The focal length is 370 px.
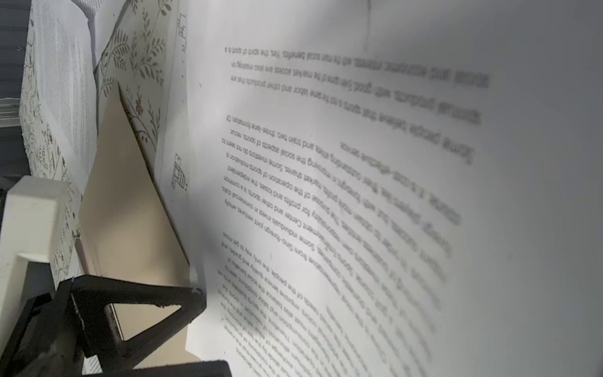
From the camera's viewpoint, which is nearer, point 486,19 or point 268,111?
point 486,19

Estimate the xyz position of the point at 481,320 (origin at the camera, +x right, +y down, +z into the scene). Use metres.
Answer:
(0.051, 0.035, 0.121)

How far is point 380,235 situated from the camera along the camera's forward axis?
13.8 centimetres

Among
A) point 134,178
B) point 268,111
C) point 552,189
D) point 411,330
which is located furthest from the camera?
point 134,178

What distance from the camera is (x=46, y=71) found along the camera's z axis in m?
0.48

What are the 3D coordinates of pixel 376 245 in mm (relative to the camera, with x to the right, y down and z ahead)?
(25, 19, 141)

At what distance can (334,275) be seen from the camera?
0.16 m

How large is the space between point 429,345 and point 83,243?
0.48 meters

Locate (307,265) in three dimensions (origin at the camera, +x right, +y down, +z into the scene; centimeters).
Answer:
(0.1, 3.1, 16.7)

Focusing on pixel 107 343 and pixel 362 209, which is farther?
pixel 107 343

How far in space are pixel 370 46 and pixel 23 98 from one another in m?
0.79

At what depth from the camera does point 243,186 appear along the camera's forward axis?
191 mm

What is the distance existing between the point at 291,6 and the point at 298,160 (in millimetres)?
58

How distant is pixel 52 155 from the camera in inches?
21.12

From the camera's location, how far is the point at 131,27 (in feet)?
0.85

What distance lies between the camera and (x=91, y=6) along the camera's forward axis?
30.9 centimetres

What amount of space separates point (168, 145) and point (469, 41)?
0.19 meters

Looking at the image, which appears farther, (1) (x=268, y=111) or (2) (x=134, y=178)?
(2) (x=134, y=178)

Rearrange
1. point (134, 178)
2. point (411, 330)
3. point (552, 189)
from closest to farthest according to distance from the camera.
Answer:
point (552, 189)
point (411, 330)
point (134, 178)

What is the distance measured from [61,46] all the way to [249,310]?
0.39 m

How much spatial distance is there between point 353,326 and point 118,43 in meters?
0.27

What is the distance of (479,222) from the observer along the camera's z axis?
115 mm

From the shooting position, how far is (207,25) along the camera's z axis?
0.19 metres
